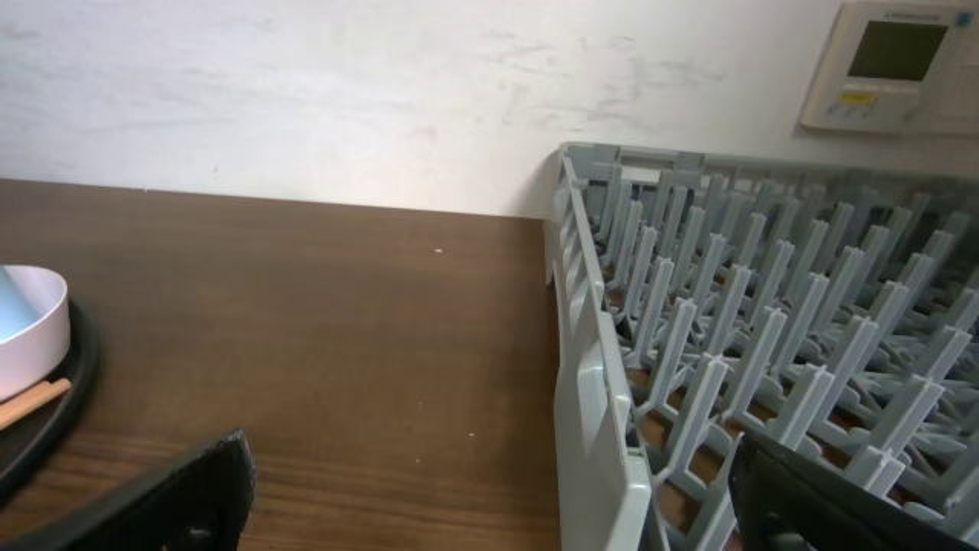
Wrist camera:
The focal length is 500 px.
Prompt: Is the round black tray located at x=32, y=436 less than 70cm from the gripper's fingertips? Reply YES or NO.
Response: YES.

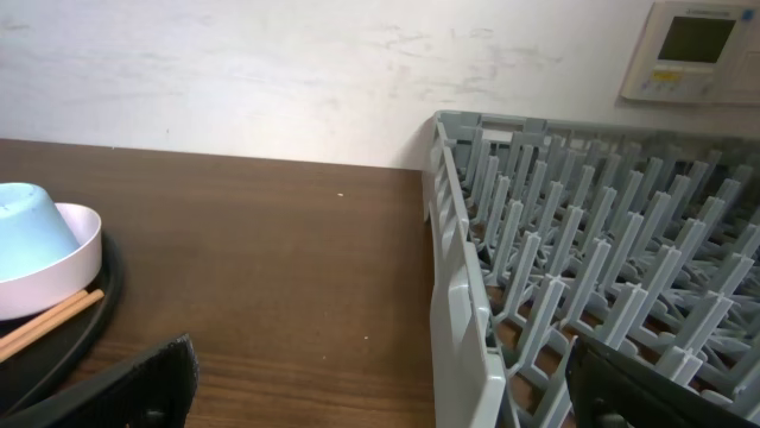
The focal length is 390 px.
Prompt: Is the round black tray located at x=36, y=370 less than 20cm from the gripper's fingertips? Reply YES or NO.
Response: NO.

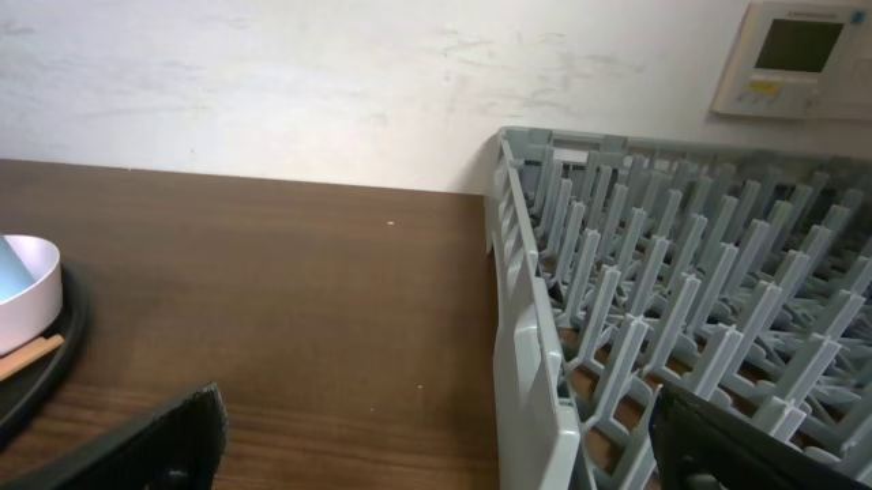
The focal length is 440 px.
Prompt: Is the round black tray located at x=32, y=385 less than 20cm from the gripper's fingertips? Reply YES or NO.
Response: NO.

